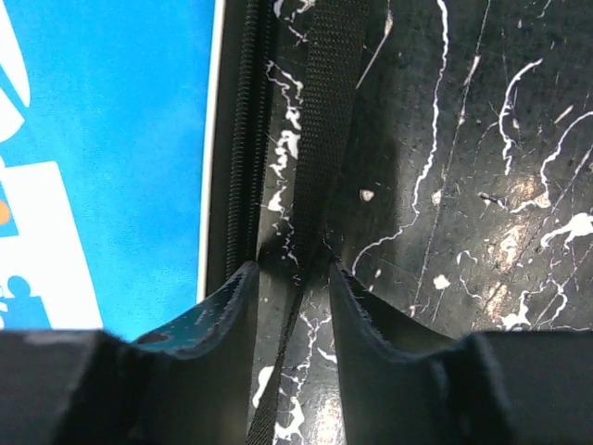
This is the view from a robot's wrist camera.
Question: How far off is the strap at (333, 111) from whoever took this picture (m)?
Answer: Approximately 0.136 meters.

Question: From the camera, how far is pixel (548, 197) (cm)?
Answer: Estimated at 13.7 centimeters.

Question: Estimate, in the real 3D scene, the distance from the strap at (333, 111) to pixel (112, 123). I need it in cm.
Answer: Approximately 8.2 centimeters.

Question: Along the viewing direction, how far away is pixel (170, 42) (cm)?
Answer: Close to 12.3 centimeters.

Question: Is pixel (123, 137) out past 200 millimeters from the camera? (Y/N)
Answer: N

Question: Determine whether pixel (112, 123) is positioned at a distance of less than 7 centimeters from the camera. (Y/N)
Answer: N

